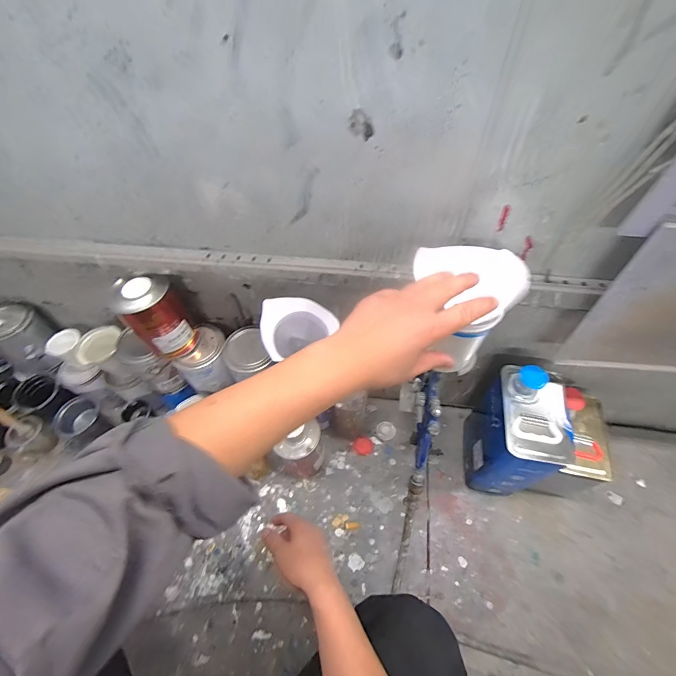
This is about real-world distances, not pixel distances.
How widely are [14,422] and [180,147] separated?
2.618ft

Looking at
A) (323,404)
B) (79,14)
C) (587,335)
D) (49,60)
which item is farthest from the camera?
(587,335)

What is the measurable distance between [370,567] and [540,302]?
59.4 centimetres

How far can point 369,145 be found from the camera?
0.398 metres

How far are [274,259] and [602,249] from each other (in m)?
0.467

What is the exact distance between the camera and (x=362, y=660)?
14.25 inches

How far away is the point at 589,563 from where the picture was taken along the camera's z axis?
0.673 metres

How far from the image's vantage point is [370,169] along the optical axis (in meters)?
0.421

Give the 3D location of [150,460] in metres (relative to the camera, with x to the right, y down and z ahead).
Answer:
(-0.123, 0.081, 0.229)

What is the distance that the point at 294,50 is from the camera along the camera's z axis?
336 mm

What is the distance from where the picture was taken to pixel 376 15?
30.8cm

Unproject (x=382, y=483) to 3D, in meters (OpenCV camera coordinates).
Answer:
(0.100, 0.325, 0.780)

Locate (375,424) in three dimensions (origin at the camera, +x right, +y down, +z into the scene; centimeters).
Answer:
(9.1, 21.1, 85.4)

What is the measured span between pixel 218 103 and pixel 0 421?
2.930ft

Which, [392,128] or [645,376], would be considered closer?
[392,128]

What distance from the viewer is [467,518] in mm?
746

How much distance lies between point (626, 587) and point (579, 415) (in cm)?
32.2

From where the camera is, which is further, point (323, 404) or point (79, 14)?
point (79, 14)

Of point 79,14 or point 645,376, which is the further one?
point 645,376

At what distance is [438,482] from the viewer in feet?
2.596

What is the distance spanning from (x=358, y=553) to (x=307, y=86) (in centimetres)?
78.9

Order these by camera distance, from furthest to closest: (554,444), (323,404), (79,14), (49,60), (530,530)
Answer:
(530,530), (554,444), (49,60), (79,14), (323,404)

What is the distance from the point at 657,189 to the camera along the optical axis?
35.3cm
